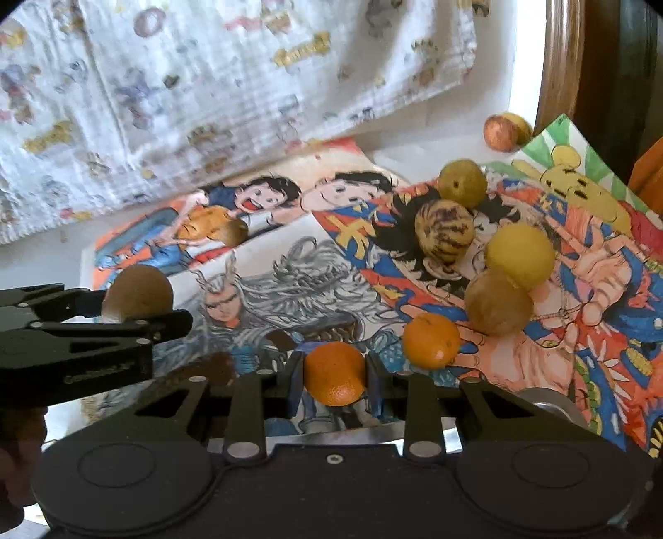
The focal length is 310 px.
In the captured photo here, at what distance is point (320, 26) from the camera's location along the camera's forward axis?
25.3 centimetres

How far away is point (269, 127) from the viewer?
0.322 meters

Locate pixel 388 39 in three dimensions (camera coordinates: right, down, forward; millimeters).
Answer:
(70, -320, 304)

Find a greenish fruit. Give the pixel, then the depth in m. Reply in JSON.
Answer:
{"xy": [462, 183], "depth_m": 0.280}

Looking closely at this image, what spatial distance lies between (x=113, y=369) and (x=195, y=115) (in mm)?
282

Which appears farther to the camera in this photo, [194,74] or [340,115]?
[340,115]

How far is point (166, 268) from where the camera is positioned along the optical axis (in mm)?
274

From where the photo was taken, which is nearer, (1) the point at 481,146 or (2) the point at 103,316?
(2) the point at 103,316

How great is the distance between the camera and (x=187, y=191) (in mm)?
348

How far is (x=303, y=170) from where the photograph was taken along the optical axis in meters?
0.382

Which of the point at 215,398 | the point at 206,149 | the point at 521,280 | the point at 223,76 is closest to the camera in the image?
the point at 215,398

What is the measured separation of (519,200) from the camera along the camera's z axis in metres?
0.315

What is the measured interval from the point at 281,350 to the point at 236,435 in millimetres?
143

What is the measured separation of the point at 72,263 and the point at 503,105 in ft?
2.521

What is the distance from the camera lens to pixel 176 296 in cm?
24.5

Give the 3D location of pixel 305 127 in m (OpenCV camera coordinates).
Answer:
(-0.036, -0.195, 0.345)

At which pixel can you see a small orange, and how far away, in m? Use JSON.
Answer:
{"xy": [335, 373], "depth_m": 0.124}

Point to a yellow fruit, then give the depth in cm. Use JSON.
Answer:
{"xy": [520, 255], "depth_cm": 20.4}

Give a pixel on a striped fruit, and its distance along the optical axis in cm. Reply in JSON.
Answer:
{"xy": [444, 230], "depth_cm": 22.9}

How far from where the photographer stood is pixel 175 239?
1.004ft

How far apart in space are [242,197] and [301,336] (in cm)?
22.0

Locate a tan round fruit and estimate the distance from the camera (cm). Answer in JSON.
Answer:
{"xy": [497, 303], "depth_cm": 18.2}
